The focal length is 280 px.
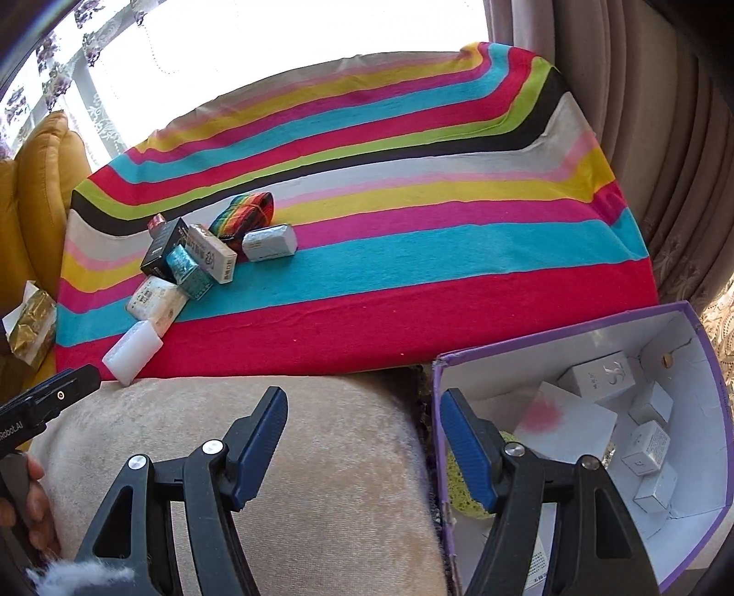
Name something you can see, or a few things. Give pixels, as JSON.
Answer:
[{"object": "purple box", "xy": [715, 375]}]

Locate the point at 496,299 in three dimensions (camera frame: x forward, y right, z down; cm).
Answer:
(19.2, 9.9, -1.4)

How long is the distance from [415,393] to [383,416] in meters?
0.047

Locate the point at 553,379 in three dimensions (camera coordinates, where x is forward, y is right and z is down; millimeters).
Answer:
(238, 198, 64)

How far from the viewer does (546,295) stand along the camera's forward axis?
0.611 ft

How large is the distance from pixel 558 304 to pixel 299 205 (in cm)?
28.8

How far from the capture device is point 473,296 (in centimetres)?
19.7

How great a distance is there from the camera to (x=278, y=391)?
0.353ft

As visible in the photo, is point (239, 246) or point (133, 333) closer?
point (133, 333)

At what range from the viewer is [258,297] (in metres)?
0.234

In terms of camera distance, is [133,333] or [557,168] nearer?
[133,333]

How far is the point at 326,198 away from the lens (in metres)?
0.310

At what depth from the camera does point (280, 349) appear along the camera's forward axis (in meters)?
0.200

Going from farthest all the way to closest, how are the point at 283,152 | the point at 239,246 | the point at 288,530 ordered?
the point at 283,152, the point at 239,246, the point at 288,530

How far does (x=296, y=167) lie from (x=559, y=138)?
0.393m

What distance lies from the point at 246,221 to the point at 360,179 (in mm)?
154

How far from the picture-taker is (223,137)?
46.6 centimetres

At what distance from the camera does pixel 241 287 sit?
24.7cm
